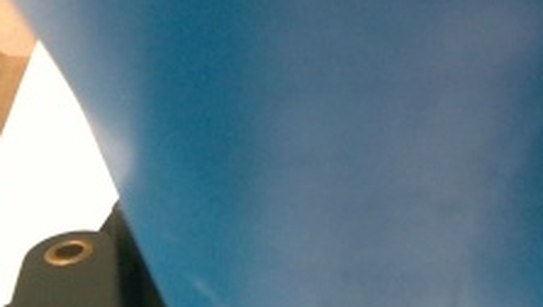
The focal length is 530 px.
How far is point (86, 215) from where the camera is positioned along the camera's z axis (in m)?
0.194

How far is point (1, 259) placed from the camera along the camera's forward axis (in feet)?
0.616

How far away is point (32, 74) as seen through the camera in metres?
0.246

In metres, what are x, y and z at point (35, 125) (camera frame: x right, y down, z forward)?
(-0.098, -0.012, 0.226)

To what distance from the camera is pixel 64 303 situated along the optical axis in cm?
6.7

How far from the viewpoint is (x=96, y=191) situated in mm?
201

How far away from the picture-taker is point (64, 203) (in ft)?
0.653

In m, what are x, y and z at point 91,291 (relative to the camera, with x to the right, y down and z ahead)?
(-0.023, 0.017, 0.069)

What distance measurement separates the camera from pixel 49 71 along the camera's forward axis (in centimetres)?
24.7

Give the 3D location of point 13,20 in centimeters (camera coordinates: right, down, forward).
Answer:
(-64.5, -33.4, 134.2)

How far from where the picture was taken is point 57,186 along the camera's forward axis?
20.5 centimetres

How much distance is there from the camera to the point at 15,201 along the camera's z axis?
0.665 feet
